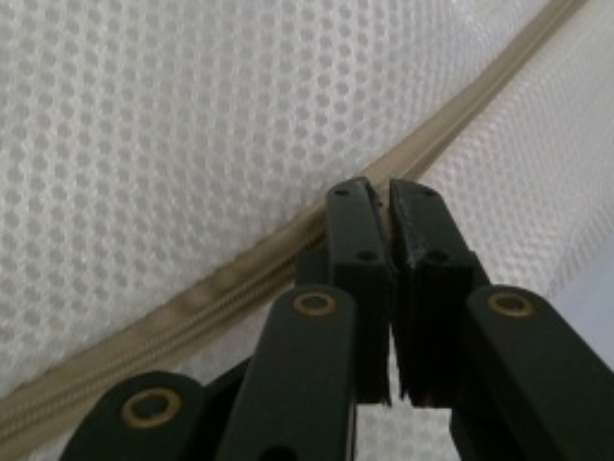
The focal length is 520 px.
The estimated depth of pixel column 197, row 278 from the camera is 11 centimeters.
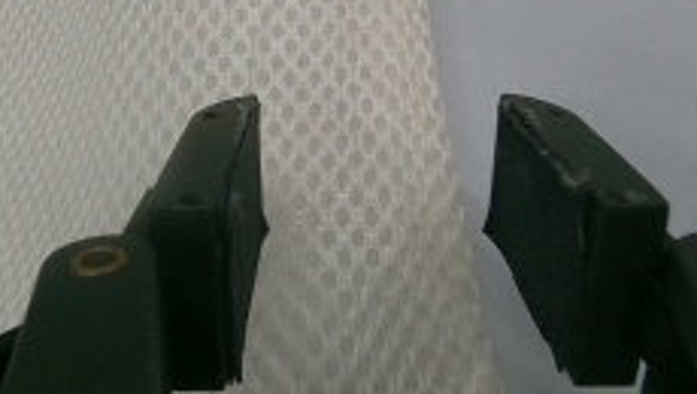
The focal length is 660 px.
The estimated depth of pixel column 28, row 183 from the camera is 12 centimeters.
